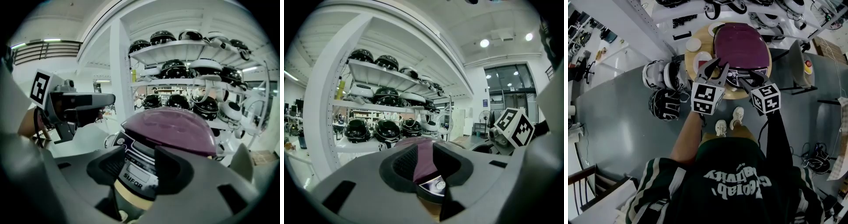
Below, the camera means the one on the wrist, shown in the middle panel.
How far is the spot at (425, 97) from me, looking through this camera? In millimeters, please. 1733
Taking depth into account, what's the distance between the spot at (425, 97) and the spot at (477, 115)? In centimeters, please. 372.0
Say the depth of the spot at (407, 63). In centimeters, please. 168.4
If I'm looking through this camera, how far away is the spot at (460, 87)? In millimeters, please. 2542
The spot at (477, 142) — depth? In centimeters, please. 222.6
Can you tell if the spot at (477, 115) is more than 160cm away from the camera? yes
